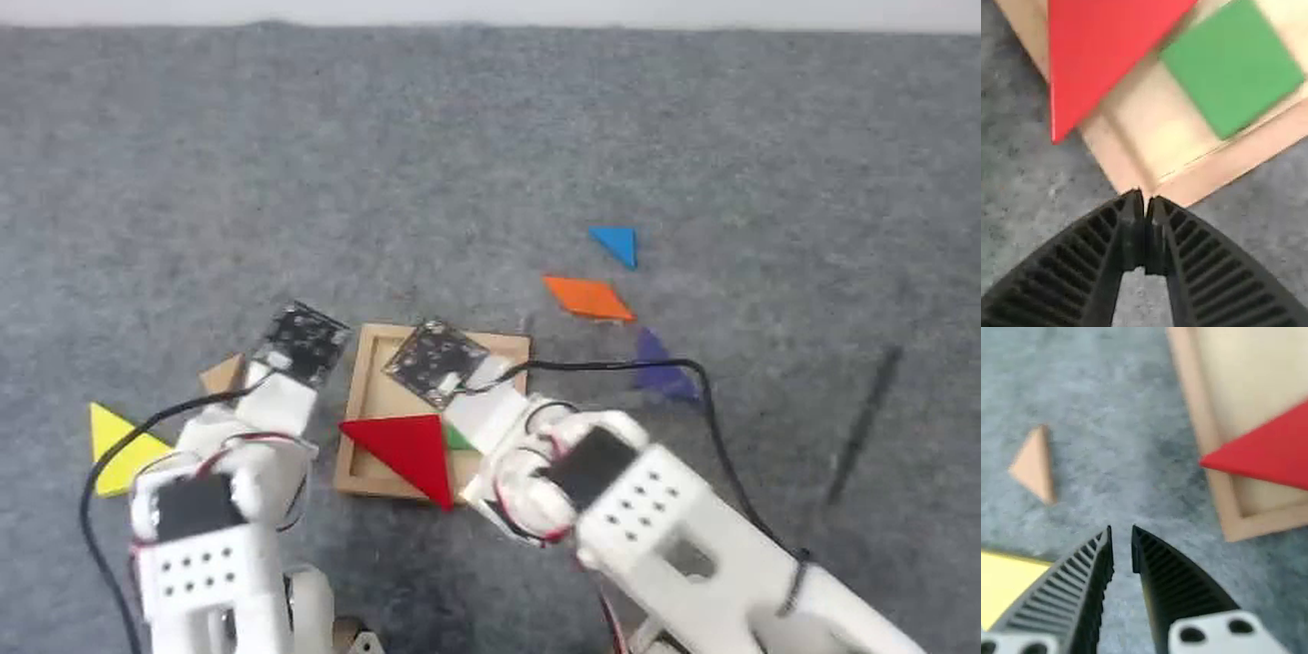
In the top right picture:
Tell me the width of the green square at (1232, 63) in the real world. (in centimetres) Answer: 3.4
